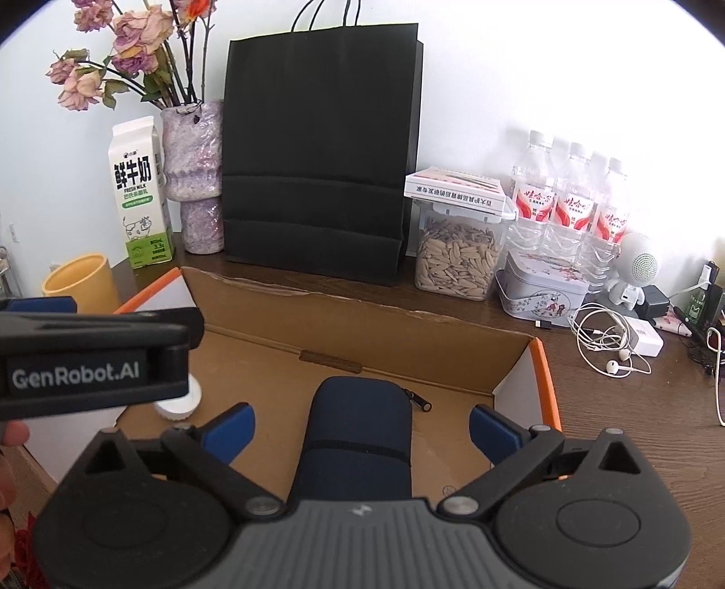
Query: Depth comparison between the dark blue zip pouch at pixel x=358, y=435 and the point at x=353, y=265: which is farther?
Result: the point at x=353, y=265
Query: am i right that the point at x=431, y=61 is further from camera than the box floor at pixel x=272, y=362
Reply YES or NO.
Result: YES
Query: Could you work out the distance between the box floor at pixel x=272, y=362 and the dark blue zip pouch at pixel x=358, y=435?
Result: about 12.5 cm
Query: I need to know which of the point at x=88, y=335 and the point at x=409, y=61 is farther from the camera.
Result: the point at x=409, y=61
